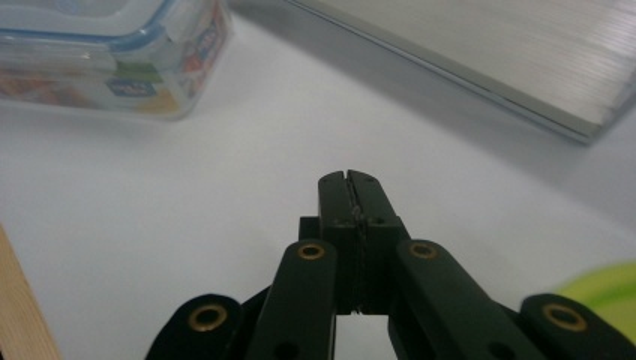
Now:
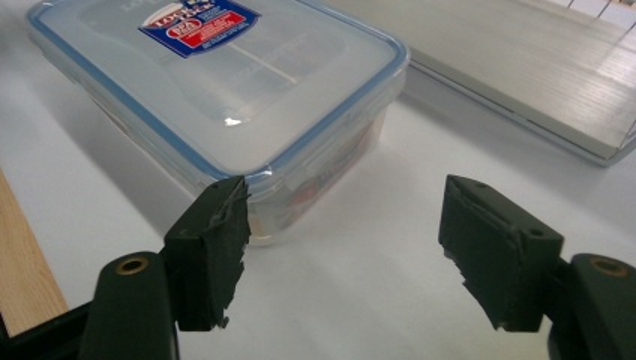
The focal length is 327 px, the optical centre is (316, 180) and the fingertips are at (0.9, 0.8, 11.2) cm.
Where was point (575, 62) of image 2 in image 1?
[558, 29]
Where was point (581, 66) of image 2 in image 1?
[564, 34]
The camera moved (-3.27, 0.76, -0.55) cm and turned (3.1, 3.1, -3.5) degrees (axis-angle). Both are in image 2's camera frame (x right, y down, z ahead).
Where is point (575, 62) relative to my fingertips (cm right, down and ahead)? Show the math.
Same point in image 1: (558, 29)
Lens distortion: small
Without the rotation = (558, 29) rotated by (-3.1, -3.1, 3.5) degrees = (535, 69)
Parallax in x = 535 − 575 = -40 px
Pixels from centre = 535 − 316 = 219 px
Depth = (focal length × move right − pixels from centre × move ahead) / parallax = (327 × (-3.27) − 219 × (-0.55)) / (-40) = (-1069.29 − (-120.45)) / (-40) = -948.84 / (-40) = 23.7 cm
Right of the camera ≈ 19.0 cm
Down from the camera ≈ -8.7 cm
Offset = (right, down, depth) − fingertips = (19.0, -8.7, 23.7) − (0.9, 0.8, 11.2) = (18.1, -9.5, 12.5) cm
Would the fingertips close on that exact spot? no
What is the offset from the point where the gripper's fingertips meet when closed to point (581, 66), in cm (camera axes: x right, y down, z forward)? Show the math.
Same point in image 1: (564, 34)
Lens distortion: small
Without the rotation = (564, 34) rotated by (-3.1, -3.1, 3.5) degrees = (540, 74)
Parallax in x = 540 − 581 = -41 px
Pixels from centre = 540 − 316 = 224 px
Depth = (focal length × move right − pixels from centre × move ahead) / parallax = (327 × (-3.27) − 224 × (-0.55)) / (-41) = (-1069.29 − (-123.2)) / (-41) = -946.09 / (-41) = 23.1 cm
Right of the camera ≈ 18.9 cm
Down from the camera ≈ -8.2 cm
Offset = (right, down, depth) − fingertips = (18.9, -8.2, 23.1) − (0.9, 0.8, 11.2) = (18.0, -9.0, 11.9) cm
Would the fingertips close on that exact spot? no
